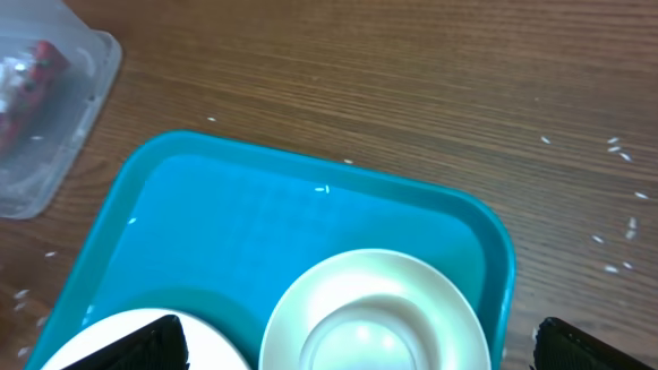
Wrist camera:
- For an arm entering from the left edge of the camera's view, which of the small white cup at (369, 352) or the red shiny wrapper at (27, 74) is first in line?
(a) the small white cup
(b) the red shiny wrapper
- (b)
- On a mirror-reversed display of this view, which side of the red shiny wrapper at (27, 74) would the small white cup at (369, 352) show up on, right or left?
(a) left
(b) right
- (a)
- Suppose someone stood far beyond both objects, looking straight back toward the camera. Which would be farther from them, the small white cup at (369, 352) or the red shiny wrapper at (27, 74)?
(a) the small white cup
(b) the red shiny wrapper
- (a)
